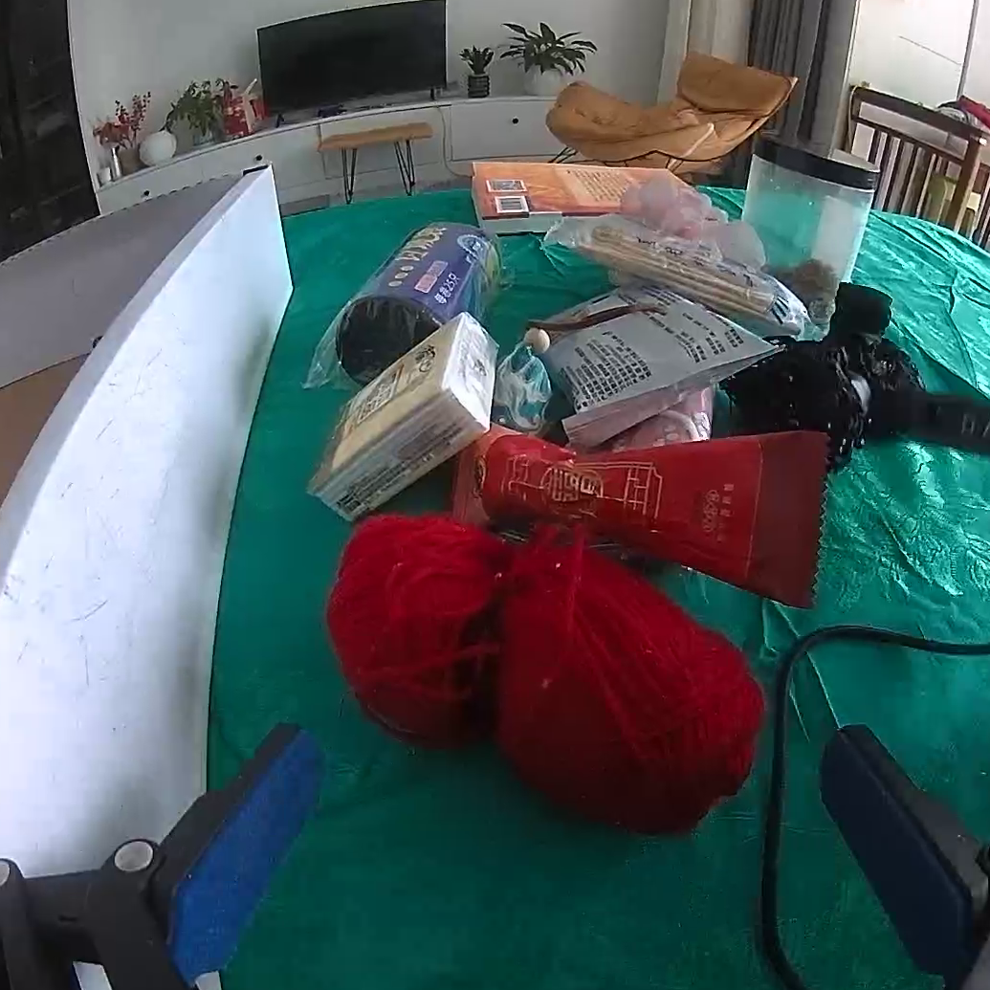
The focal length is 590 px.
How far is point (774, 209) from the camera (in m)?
0.308
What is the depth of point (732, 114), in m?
1.699
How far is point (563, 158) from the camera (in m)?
1.864
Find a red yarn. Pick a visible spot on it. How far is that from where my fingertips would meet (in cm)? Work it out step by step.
Where the fingertips would meet: pixel (568, 710), depth ≈ 13.1 cm
Red yarn: pixel (626, 711), depth ≈ 12.0 cm
Forward = object depth - fingertip depth = 12.0 - 13.1 = -1.1 cm
Right of the fingertips ≈ 1.2 cm
Down from the fingertips ≈ -0.2 cm
Total distance = √(forward² + right² + down²) = √((-1.1)² + 1.2² + (-0.2)²) = 1.6 cm
